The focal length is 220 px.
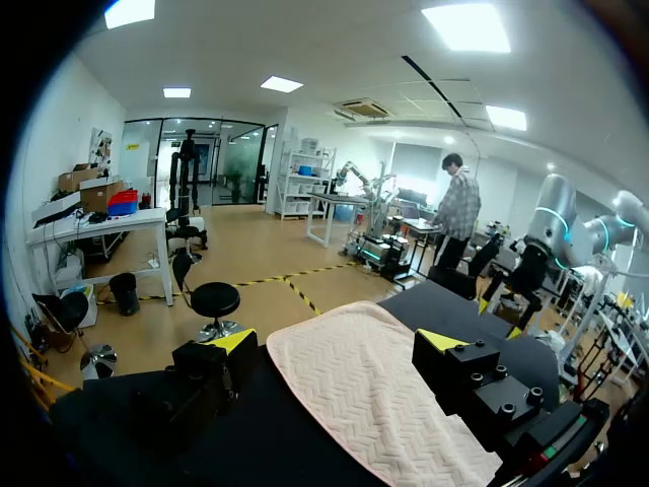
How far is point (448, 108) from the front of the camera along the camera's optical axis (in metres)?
2.35

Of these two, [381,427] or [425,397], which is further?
[425,397]

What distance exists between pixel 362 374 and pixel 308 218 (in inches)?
130.93

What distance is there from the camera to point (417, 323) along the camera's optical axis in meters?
0.57

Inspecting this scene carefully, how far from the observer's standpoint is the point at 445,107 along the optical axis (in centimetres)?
235.9

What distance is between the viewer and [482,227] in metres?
3.36

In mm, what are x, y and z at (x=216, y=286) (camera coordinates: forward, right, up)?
(1224, -754, -217)

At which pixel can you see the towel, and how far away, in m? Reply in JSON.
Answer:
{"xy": [374, 391], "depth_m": 0.335}

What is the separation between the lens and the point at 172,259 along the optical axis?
2.03 meters

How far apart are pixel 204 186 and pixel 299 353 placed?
5.30 m

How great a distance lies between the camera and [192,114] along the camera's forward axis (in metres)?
3.30

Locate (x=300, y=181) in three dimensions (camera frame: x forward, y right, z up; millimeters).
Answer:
(4454, -721, 1560)

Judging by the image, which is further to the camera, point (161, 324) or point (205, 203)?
point (205, 203)

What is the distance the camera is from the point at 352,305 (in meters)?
0.58

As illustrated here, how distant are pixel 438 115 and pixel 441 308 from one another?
3.58 meters

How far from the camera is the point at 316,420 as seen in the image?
0.27 meters

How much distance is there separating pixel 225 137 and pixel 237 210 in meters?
1.87

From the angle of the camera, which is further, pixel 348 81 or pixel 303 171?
pixel 303 171
